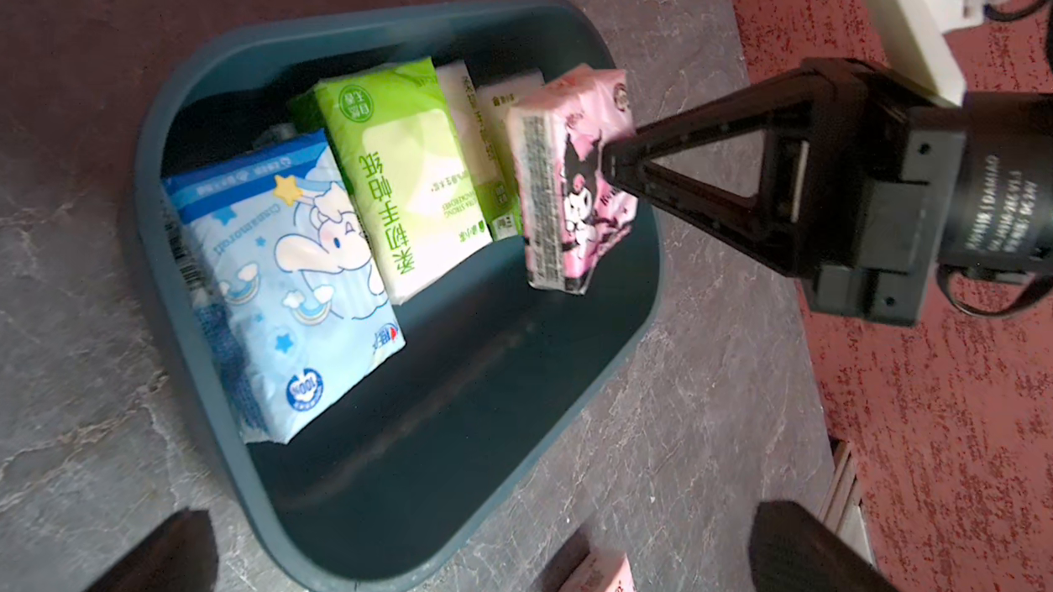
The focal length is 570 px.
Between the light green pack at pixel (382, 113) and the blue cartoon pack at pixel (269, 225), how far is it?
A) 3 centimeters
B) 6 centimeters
B
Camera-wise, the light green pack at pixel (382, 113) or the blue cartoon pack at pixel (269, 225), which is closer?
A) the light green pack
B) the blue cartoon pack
B
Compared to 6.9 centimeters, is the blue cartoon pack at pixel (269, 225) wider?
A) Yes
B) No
B
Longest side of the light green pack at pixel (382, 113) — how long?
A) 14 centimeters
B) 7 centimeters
B
